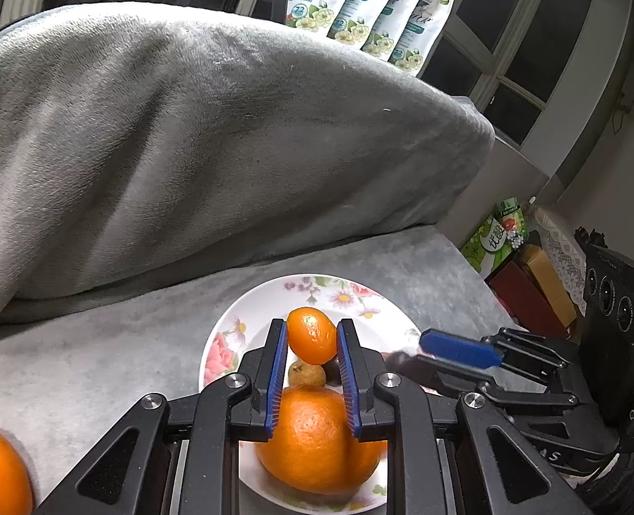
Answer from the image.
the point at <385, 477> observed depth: 14 cm.
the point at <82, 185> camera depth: 10 cm.
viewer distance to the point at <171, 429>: 6 cm.
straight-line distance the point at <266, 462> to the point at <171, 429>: 7 cm.
